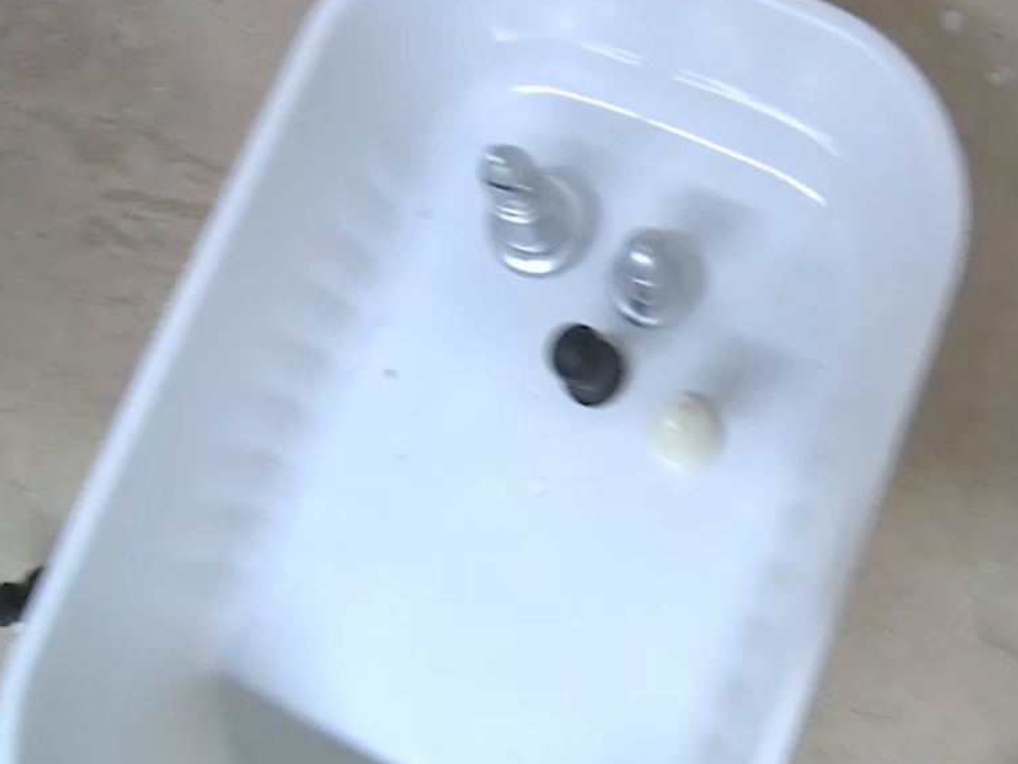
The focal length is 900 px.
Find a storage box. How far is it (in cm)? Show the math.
Location: (162, 467)
Edge pixels: (141, 361), (821, 673)
Size in the image = √((821 - 141)² + (673 - 361)²) = 748 px
Physical size ≈ 16.5 cm
Distance from the camera = focal length · physical size / size in the image = 900 · 16.5 / 748 = 19.9 cm
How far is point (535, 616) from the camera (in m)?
0.255
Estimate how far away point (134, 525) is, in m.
0.215
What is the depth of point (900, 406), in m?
0.192
